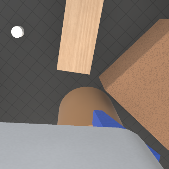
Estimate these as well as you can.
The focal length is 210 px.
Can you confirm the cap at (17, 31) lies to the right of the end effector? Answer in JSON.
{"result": false}
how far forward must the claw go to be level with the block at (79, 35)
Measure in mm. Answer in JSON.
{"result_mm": 98}
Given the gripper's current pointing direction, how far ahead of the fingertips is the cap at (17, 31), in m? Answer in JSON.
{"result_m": 0.144}
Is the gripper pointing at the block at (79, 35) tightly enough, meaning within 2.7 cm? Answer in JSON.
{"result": false}
